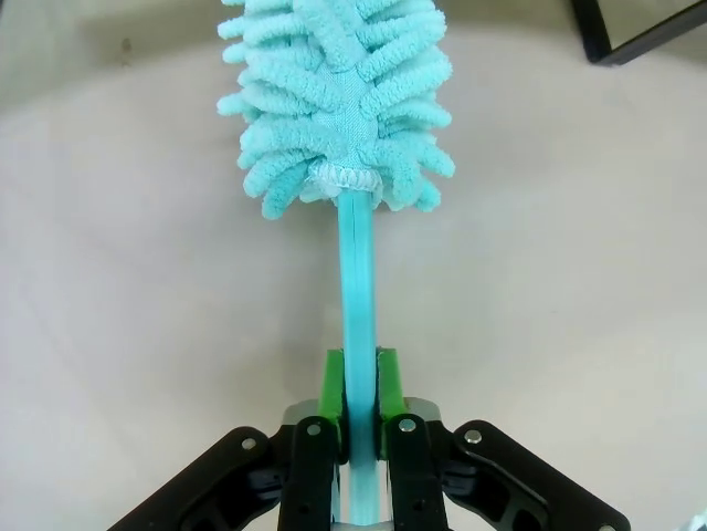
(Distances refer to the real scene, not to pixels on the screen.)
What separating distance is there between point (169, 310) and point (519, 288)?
0.571 ft

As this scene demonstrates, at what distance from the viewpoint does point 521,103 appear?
7.01 inches

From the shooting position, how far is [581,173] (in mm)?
185

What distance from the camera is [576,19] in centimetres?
17.6

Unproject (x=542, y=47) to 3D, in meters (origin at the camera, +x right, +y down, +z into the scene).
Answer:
(0.099, -0.129, 0.175)

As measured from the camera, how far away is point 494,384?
0.640 feet

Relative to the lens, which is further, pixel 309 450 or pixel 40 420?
pixel 40 420

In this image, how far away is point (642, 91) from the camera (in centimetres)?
18.3

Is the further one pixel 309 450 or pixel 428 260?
pixel 428 260

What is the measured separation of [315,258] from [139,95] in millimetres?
124

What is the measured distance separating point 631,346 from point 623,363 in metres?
0.01

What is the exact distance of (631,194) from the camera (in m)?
0.19

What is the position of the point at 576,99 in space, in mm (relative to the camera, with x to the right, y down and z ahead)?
(117, -100, 180)

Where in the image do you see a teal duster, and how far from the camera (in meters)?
(337,99), 0.105 meters

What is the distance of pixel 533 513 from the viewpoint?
0.08 m

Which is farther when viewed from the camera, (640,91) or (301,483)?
(640,91)

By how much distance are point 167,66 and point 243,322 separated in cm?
13.5

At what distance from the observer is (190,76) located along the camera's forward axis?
0.544 ft
